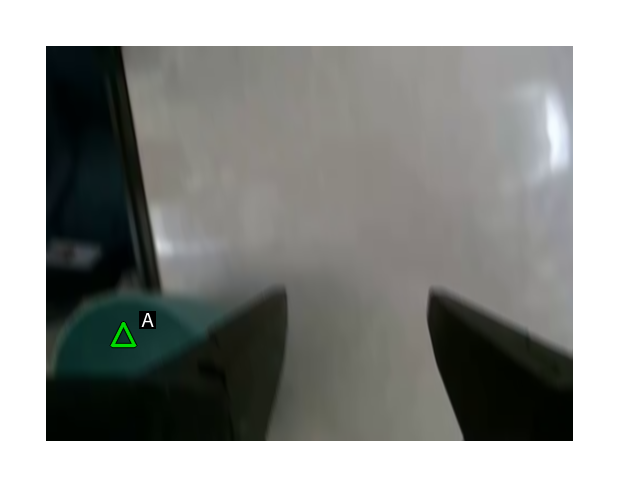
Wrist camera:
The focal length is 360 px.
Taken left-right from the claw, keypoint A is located 15.9cm to the left.
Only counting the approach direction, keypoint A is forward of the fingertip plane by 12.4cm.
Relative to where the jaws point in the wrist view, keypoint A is 9.6cm down.
